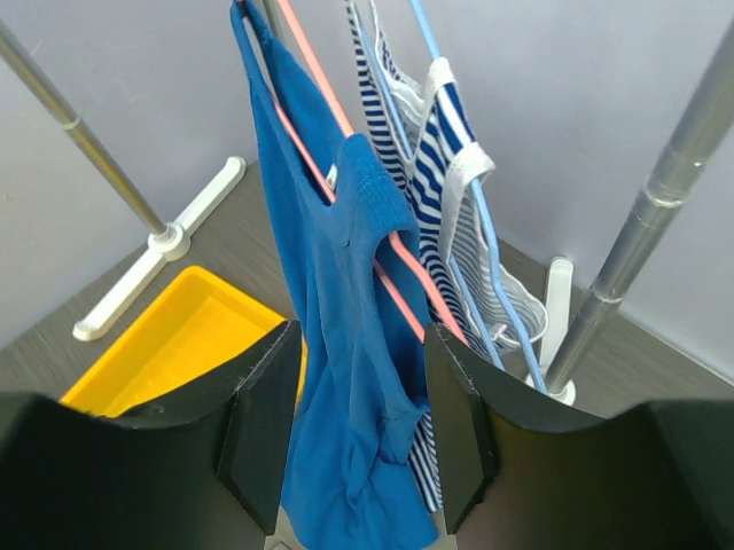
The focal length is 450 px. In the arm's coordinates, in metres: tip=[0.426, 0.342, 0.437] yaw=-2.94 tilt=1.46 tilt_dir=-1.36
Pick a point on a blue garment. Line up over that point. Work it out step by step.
Blue garment: pixel (350, 489)
Going straight down, the gripper lands at: (399, 495)
Error right in the picture: about -0.053 m
Error up in the picture: about 0.006 m
Picture right, in the arm's axes = (cos(yaw), sin(yaw)) = (cos(-2.94), sin(-2.94)) = (-0.980, -0.200)
Picture up, in the arm's axes = (-sin(yaw), cos(yaw)) = (0.200, -0.980)
Move = error right * picture right + error up * picture up = -0.053 * (-0.980, -0.200) + 0.006 * (0.200, -0.980) = (0.053, 0.005) m
Target = tip + move = (0.426, 0.342) + (0.053, 0.005) = (0.479, 0.347) m
Length of the move = sqrt(0.053^2 + 0.005^2) = 0.053 m
Lined up before the move (within 0.02 m)? 0.053 >= 0.02, so no
